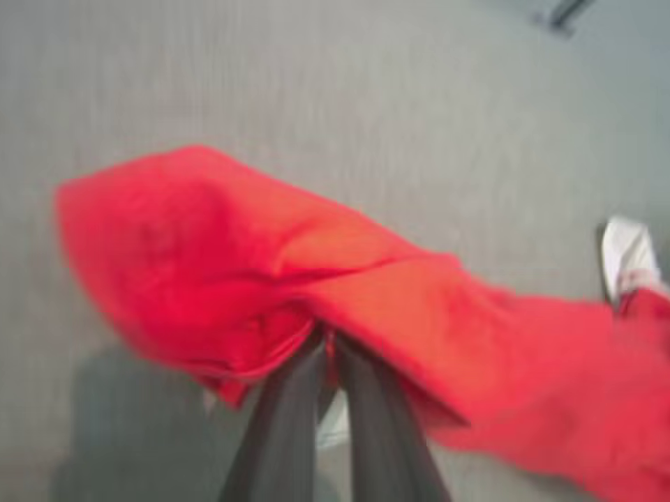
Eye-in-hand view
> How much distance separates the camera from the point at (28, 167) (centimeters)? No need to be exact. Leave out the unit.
10
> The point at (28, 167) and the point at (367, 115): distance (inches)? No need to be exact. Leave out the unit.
5
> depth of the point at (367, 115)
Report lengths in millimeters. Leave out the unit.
151
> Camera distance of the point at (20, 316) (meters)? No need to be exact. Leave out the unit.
0.10
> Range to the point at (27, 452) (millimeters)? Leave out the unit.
92
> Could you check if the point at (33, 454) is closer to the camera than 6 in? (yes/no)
yes
